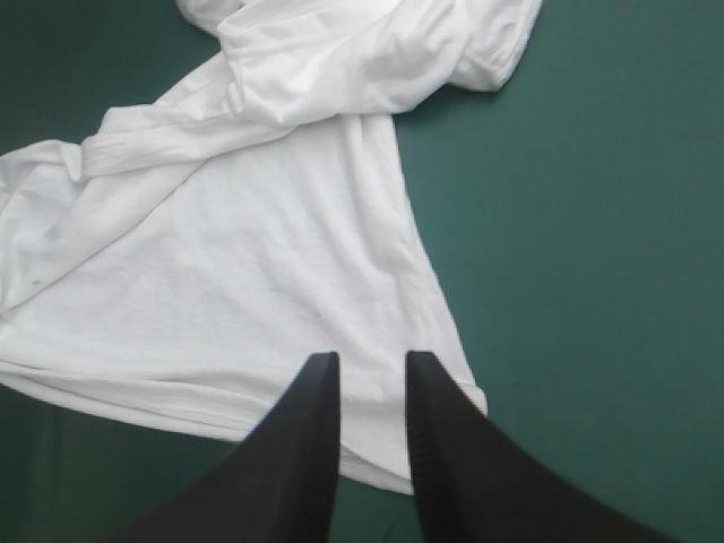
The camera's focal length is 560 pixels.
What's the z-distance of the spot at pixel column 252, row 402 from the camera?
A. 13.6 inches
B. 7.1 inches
A. 13.6 inches
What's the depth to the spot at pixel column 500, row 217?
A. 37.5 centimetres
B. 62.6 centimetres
A. 37.5 centimetres
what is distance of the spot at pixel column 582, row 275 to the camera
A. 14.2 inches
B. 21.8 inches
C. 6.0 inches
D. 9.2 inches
A. 14.2 inches
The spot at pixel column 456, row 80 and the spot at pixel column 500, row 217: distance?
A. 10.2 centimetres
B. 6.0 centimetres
A. 10.2 centimetres
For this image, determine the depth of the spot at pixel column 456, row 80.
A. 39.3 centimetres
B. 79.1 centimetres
A. 39.3 centimetres
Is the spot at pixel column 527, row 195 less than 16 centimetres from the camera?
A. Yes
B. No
B. No
